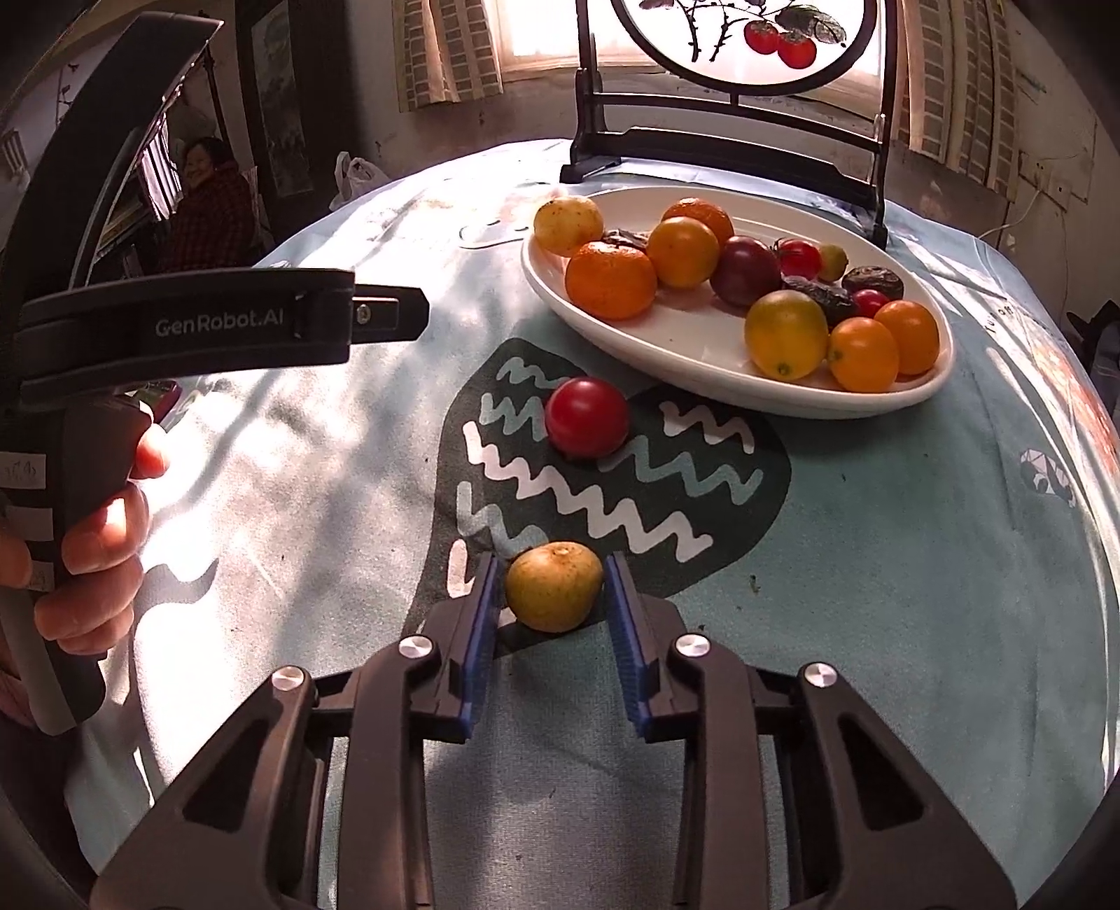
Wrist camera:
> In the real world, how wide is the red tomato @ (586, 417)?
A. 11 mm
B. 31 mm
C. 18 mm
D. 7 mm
B
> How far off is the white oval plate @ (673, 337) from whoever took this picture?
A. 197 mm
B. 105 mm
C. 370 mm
A
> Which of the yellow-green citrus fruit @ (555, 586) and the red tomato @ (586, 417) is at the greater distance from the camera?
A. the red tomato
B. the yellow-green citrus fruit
A
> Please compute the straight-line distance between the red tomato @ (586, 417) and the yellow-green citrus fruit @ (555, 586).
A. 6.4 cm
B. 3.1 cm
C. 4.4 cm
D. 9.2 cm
A
